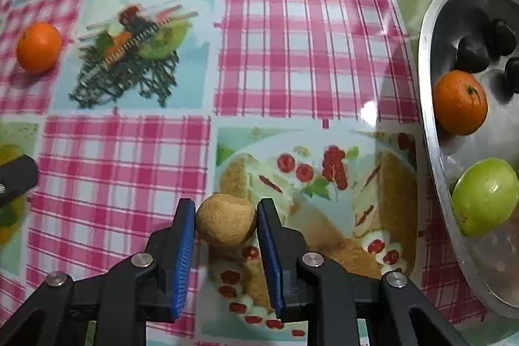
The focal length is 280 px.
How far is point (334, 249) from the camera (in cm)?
12.6
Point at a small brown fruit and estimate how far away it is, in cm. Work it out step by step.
Pixel: (225, 219)
Edges: (221, 248), (229, 194)
Span in the image = √((229 − 221)² + (248 − 194)²) = 55 px
True span ≈ 2.4 cm
Depth = focal length × true span ÷ span in the image = 280 × 2.4 ÷ 55 = 12.2 cm
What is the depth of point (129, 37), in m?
0.18
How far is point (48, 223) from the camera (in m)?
0.15
